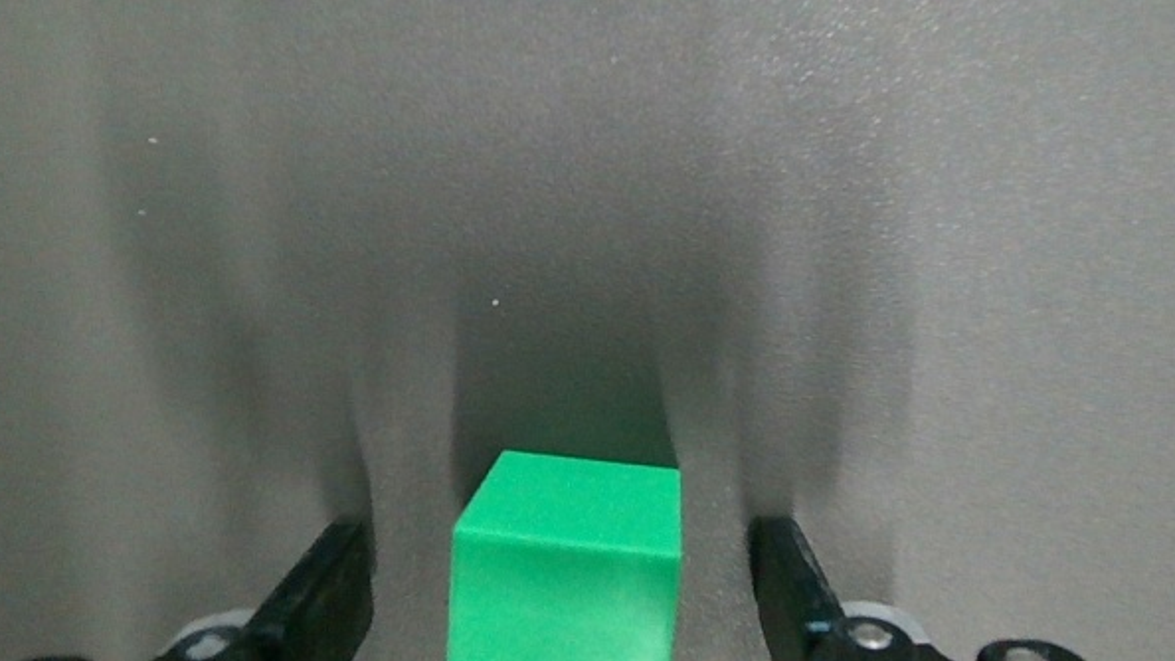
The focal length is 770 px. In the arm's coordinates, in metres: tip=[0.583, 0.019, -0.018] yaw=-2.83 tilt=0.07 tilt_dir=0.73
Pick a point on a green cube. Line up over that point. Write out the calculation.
Green cube: at (570, 618)
Where the gripper would land: (565, 581)
Offset right in the picture ≈ 0.007 m
Offset up in the picture ≈ 0.018 m, after correcting for the viewing angle (in raw pixels, the point is below the landing spot)
Picture right, in the arm's axes = (cos(yaw), sin(yaw)) = (cos(-2.83), sin(-2.83)) = (-0.952, -0.307)
Picture up, in the arm's axes = (-sin(yaw), cos(yaw)) = (0.307, -0.952)
Move = offset right × picture right + offset up × picture up = 0.007 × (-0.952, -0.307) + 0.018 × (0.307, -0.952) = (-0.001, -0.019) m
Target = tip + move = (0.583, 0.019) + (-0.001, -0.019) = (0.582, 0.000) m
Length of the move = √((-0.001)² + (-0.019)²) = 0.019 m
Lined up before the move (within 0.02 m)? 0.019 < 0.02, so yes
